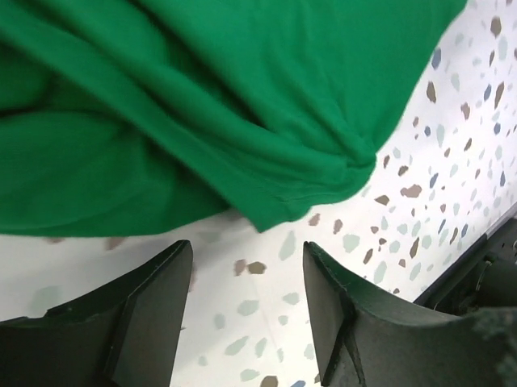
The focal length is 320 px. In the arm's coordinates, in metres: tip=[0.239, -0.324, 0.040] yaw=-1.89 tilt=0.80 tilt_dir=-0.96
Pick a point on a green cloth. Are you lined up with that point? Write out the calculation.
Green cloth: at (155, 114)
Spot straight below the gripper: (218, 229)
Gap right in the image ≈ -0.037 m
Gap up in the image ≈ 0.059 m
Image right, in the arm's axes = (cos(yaw), sin(yaw)) = (cos(-1.89), sin(-1.89)) = (-0.314, -0.949)
Image up, in the arm's axes = (-sin(yaw), cos(yaw)) = (0.949, -0.314)
Move = gap right * image right + gap up * image up = -0.037 * (-0.314, -0.949) + 0.059 * (0.949, -0.314) = (0.068, 0.017) m
Goal = tip + move = (0.239, -0.324) + (0.068, 0.017) = (0.307, -0.307) m
Distance to move = sqrt(0.068^2 + 0.017^2) = 0.070 m
Lined up (within 0.02 m)? 0.070 >= 0.02, so no
